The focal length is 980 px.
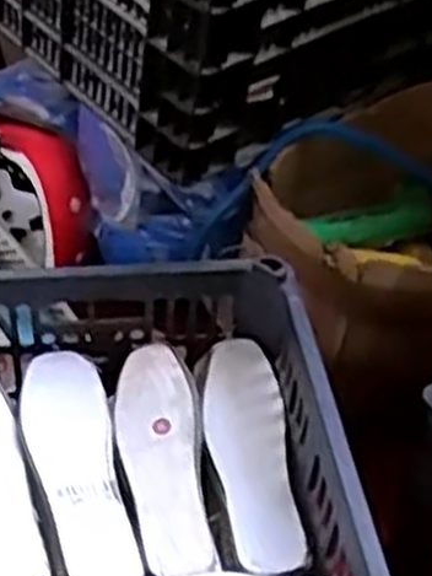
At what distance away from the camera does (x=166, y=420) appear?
83.6 cm

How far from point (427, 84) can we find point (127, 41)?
13.65 inches

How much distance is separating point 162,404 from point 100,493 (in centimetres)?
10.8

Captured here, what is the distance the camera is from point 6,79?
114.7 cm

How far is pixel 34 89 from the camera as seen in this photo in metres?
1.168

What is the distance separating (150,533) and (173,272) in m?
0.227

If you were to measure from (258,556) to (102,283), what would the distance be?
10.44 inches

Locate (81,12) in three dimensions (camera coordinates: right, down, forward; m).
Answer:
(-0.131, -0.268, 0.945)

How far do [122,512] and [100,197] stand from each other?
1.325ft

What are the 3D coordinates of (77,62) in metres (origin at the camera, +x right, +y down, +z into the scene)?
(-0.140, -0.230, 0.986)

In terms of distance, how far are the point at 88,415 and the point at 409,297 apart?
30.8cm

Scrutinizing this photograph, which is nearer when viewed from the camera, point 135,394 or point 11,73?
point 135,394

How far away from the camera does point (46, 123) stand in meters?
1.148

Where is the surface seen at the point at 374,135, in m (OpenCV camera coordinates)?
(0.170, -0.164, 1.073)

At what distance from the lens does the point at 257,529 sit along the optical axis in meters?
0.761

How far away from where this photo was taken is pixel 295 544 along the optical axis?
743mm

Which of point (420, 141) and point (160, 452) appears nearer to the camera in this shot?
point (160, 452)

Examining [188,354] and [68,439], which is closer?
[68,439]

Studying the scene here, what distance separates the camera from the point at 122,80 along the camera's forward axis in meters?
0.986

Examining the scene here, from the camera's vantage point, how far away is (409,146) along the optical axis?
1.105 m

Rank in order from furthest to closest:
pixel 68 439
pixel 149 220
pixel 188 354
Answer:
pixel 149 220
pixel 188 354
pixel 68 439

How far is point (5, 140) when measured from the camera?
1.112 m

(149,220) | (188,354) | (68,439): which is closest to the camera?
(68,439)
